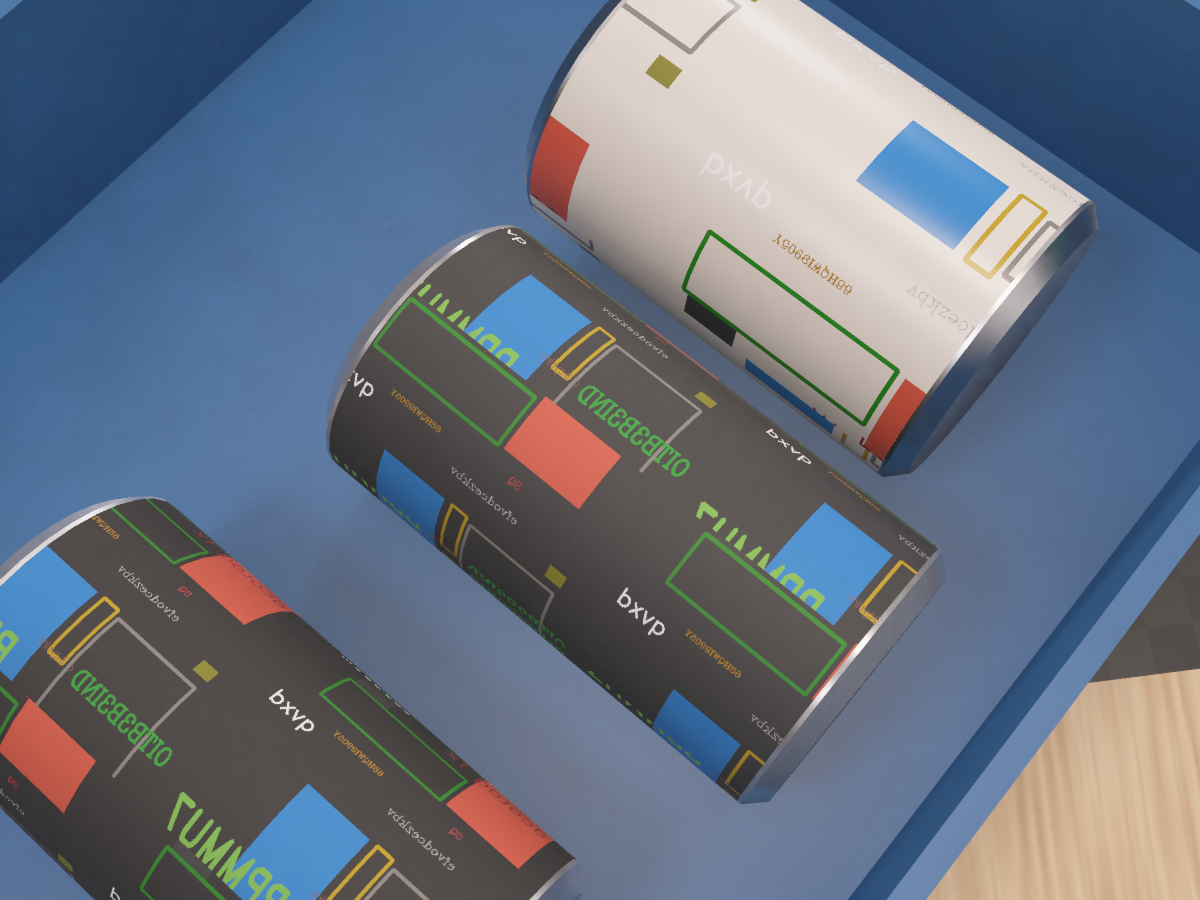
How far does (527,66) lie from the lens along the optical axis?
0.41 meters

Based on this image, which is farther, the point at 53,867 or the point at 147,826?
the point at 53,867

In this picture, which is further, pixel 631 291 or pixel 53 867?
pixel 631 291

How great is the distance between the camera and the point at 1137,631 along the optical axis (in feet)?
1.18

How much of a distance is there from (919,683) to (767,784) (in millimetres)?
67

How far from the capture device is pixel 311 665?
299 millimetres

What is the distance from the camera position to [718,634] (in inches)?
11.52

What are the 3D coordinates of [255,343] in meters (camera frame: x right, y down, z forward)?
(-0.084, -0.026, 0.381)

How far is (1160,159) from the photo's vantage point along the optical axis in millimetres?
374

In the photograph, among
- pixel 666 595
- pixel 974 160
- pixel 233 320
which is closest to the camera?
pixel 666 595

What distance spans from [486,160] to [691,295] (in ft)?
0.29

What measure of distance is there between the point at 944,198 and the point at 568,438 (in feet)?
0.29

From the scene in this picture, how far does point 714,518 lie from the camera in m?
0.30

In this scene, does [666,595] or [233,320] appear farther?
[233,320]

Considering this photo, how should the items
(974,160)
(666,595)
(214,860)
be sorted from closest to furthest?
(214,860) → (666,595) → (974,160)

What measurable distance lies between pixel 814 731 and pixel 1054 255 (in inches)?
4.18

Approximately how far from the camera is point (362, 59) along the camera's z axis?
410 millimetres

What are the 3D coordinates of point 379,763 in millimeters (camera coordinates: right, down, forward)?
(-41, 58, 287)

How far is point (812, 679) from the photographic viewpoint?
288 mm

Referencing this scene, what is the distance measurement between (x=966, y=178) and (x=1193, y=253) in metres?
0.11

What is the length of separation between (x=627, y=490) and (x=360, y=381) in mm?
60

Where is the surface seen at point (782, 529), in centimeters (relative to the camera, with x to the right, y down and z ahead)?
(3.5, 1.5, 29.6)

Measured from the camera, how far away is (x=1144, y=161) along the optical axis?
37.9 centimetres
